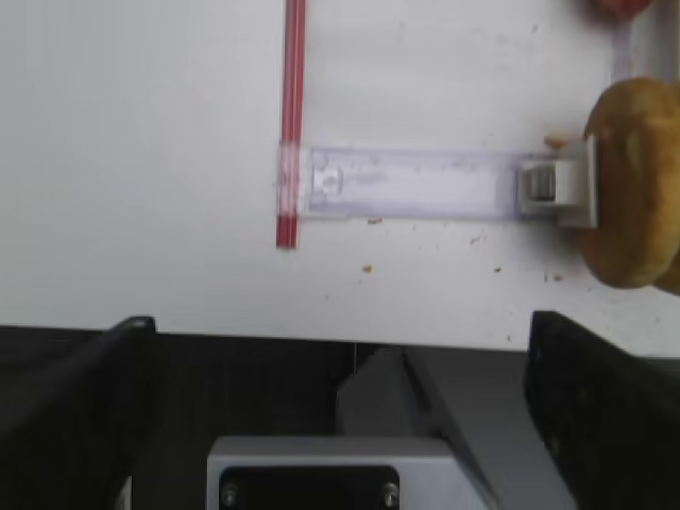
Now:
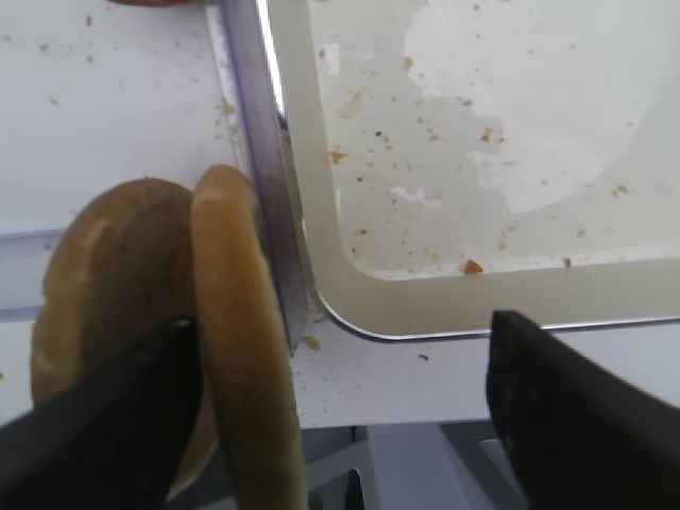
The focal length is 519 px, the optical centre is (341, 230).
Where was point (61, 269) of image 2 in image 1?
[657, 81]
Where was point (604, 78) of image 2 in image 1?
out of view
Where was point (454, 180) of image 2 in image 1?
out of view
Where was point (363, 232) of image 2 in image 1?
out of view
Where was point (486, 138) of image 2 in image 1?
out of view
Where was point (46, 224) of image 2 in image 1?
[460, 146]
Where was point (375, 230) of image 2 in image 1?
out of view
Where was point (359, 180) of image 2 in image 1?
out of view
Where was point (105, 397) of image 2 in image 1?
on the gripper
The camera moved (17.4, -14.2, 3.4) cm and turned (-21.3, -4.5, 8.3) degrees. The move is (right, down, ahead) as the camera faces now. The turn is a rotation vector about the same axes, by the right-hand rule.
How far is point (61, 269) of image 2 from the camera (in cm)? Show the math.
Match in image 1: (657, 81)
Lens distortion: small
With the camera's turn undone = (657, 81) rotated by (21.3, 4.5, -8.3) degrees = (753, -252)
Disparity in x = 753 - 61 = 692 px
Pixels from centre = 753 - 341 = 412 px
Depth = (focal length × move right - pixels from centre × move ahead) / disparity = (519 × 17.4 - 412 × 3.4) / 692 = (9030.6 - 1400.8) / 692 = 7629.8 / 692 = 11.0 cm
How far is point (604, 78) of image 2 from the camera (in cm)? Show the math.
Match in image 1: out of view, so can't triangulate
Depth ≈ 16.1 cm
